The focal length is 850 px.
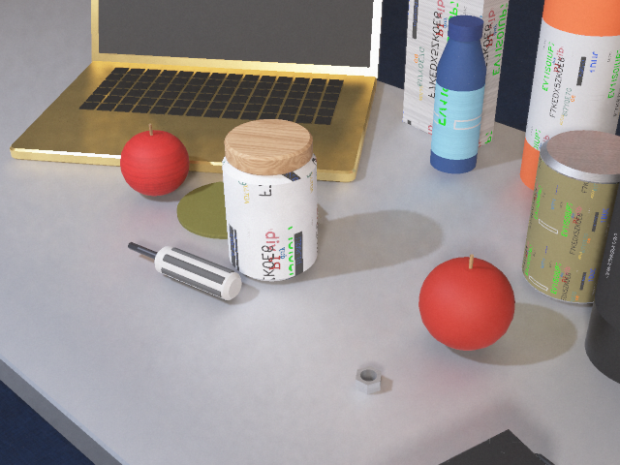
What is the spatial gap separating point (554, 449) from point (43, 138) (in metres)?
0.56

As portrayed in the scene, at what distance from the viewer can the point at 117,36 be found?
38.66 inches

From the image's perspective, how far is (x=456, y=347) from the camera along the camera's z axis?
564 mm

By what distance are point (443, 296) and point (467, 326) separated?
0.03m

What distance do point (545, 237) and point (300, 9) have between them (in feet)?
1.51

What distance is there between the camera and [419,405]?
538mm

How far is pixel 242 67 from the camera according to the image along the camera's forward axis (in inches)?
38.12

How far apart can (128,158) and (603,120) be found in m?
0.40

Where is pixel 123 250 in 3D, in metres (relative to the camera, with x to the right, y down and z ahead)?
(-0.151, 0.014, 0.688)

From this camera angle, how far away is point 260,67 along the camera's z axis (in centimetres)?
96.5

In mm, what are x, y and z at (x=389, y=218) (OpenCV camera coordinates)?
(68, -12, 723)

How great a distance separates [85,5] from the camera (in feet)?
3.92

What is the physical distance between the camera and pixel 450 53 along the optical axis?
0.73m

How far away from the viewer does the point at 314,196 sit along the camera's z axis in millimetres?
629

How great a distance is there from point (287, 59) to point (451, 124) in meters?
0.27

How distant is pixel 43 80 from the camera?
0.97 meters

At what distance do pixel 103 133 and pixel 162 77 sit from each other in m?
0.14

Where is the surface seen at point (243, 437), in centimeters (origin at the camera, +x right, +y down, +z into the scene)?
(-4.0, 12.5, 51.8)
